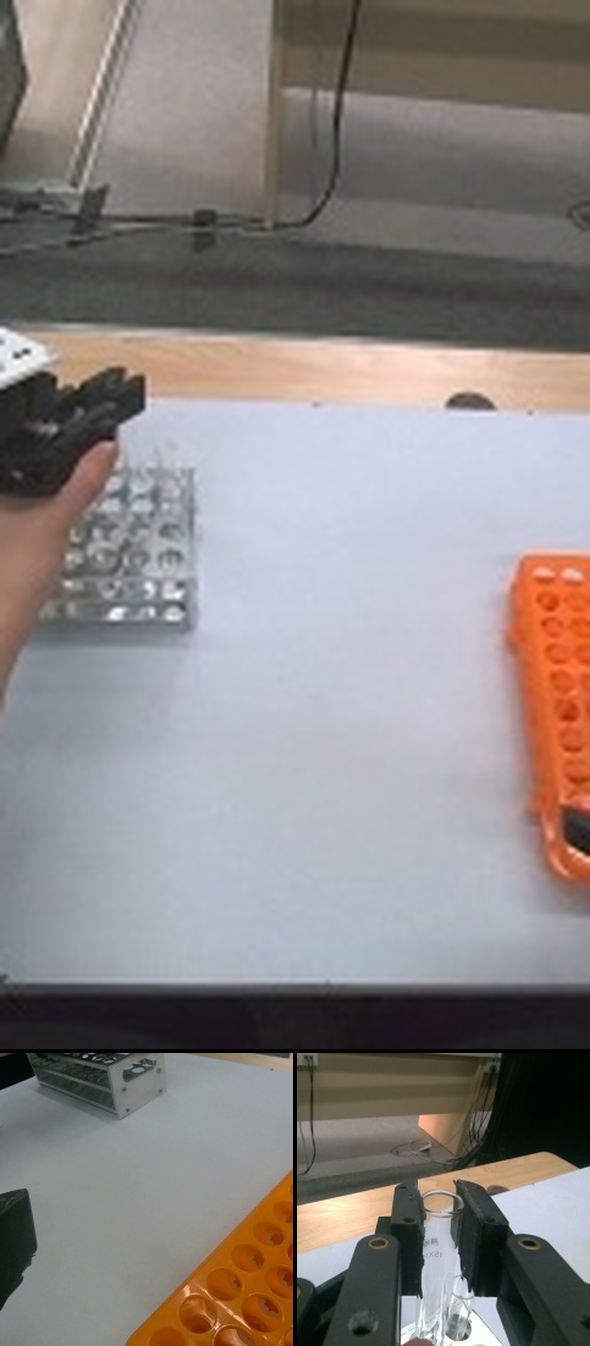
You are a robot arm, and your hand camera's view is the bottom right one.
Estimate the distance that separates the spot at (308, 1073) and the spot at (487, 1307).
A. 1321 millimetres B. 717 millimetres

A

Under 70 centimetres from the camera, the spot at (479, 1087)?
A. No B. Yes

A

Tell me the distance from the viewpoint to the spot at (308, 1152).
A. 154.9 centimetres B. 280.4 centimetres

A

